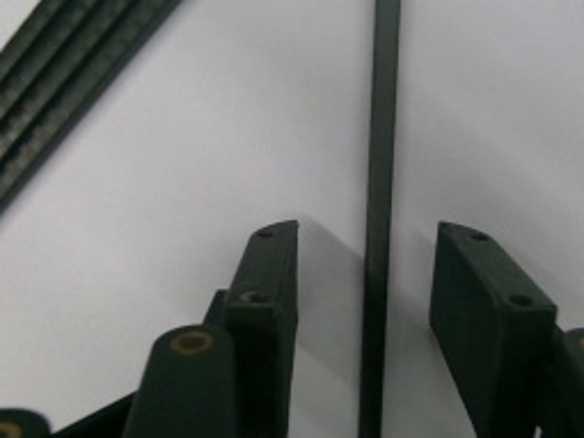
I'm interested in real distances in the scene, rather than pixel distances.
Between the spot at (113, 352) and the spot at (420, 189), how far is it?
3.1 in
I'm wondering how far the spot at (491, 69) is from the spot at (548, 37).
0.6 in
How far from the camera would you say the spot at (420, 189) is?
4.3 in
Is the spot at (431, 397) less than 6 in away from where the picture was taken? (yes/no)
yes
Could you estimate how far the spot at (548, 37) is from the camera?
4.3 in
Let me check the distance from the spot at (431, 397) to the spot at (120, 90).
3.9 in
